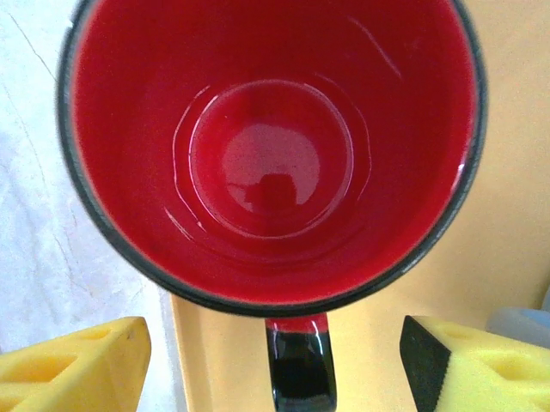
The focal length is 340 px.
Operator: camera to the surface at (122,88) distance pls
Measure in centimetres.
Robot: 8.5 cm, roughly.
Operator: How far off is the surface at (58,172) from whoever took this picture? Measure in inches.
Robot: Looks like 6.2 in.
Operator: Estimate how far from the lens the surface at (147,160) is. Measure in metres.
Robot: It's 0.099 m away.
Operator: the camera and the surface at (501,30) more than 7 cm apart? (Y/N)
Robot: Y
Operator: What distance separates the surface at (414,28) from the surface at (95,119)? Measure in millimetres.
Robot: ~76 mm
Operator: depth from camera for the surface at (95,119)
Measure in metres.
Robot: The surface at (95,119) sits about 0.076 m away.
